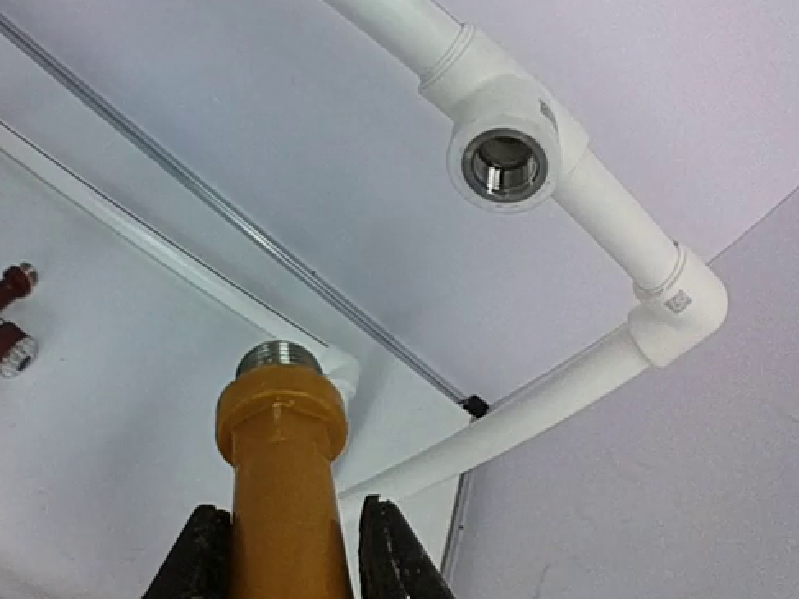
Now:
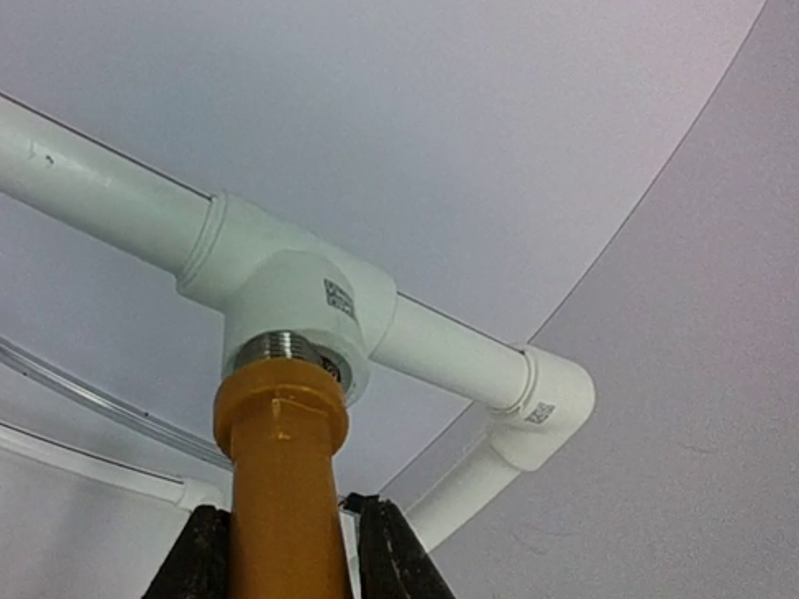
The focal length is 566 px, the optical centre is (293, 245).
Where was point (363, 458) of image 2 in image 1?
[495, 362]
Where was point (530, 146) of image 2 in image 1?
[711, 109]
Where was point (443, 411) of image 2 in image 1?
[579, 336]
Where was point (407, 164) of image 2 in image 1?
[602, 96]
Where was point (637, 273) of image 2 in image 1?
[780, 253]
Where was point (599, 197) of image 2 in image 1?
[762, 174]
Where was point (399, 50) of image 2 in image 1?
out of view
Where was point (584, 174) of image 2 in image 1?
[754, 149]
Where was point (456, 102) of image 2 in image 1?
[655, 51]
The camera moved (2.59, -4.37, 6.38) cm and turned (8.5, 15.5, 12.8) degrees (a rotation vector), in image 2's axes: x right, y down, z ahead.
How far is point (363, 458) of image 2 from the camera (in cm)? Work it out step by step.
Match in image 1: (495, 362)
Lens distortion: too large to triangulate
Depth by eye ≈ 65.7 cm
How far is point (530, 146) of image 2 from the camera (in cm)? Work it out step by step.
Match in image 1: (711, 109)
Lens distortion: too large to triangulate
Depth by eye ≈ 50.0 cm
